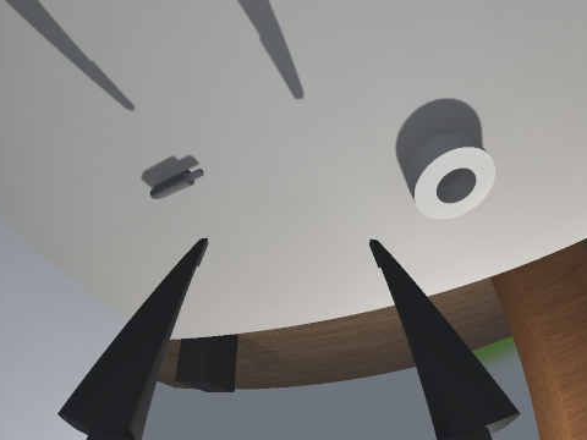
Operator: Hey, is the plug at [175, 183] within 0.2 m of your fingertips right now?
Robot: yep
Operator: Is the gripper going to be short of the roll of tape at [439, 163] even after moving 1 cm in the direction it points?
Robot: yep
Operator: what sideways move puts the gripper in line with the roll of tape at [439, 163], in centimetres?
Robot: 9.5 to the right
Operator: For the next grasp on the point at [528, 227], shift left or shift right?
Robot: right
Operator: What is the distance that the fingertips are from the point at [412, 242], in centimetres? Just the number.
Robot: 14.1
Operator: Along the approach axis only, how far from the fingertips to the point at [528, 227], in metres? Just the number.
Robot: 0.066
